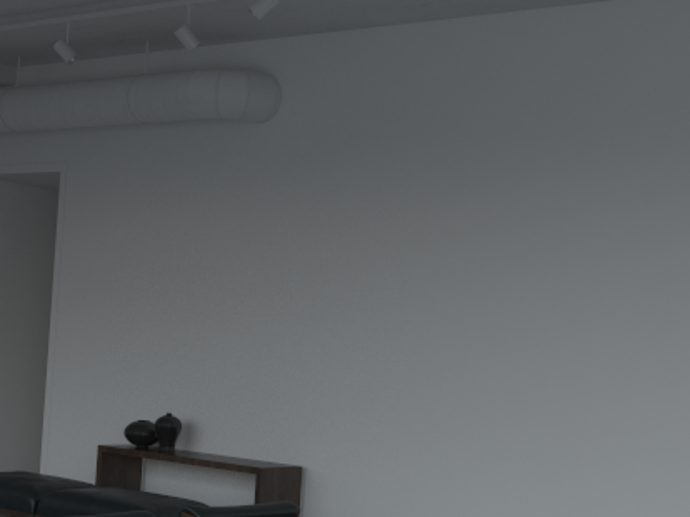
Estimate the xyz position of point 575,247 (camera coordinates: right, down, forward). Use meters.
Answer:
(1.20, -0.06, 7.83)

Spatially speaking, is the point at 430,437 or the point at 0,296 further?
the point at 0,296

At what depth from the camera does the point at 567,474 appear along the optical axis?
775 cm

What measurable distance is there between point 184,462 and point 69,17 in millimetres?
2728

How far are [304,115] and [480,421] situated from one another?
2206 millimetres

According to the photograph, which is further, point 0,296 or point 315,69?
point 0,296

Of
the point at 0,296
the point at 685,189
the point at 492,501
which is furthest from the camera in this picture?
the point at 0,296

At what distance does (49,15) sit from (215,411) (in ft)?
8.69

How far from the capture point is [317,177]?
892 centimetres

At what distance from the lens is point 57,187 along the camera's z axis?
11332 millimetres

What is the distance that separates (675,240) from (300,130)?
253cm

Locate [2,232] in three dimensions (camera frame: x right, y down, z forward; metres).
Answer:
(-2.61, -0.20, 11.10)

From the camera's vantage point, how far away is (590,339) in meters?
7.74

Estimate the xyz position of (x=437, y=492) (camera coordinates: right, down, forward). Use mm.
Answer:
(506, 1293, 8220)

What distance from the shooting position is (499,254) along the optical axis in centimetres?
811

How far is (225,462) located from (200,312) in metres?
1.17

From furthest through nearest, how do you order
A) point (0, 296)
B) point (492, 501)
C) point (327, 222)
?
point (0, 296) > point (327, 222) > point (492, 501)

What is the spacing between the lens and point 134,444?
9299mm

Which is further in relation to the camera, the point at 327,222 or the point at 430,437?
the point at 327,222

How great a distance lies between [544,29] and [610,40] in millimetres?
405

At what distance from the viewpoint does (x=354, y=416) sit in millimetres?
8607

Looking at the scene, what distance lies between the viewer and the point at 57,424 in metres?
10.1

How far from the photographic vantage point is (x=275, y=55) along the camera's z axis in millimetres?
9193
